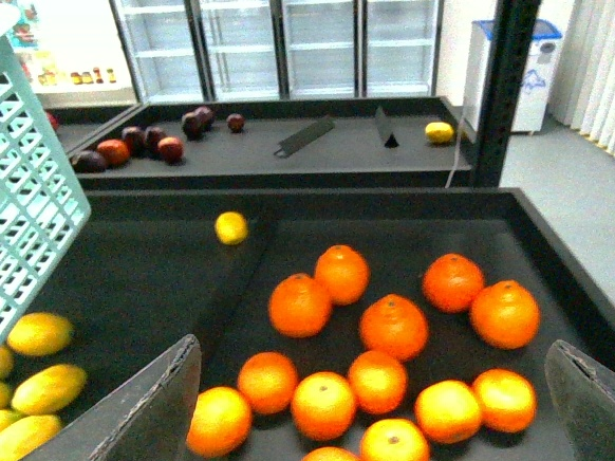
Distance from the claw tips to the basket at pixel x=45, y=210 is estimated at 418 mm.
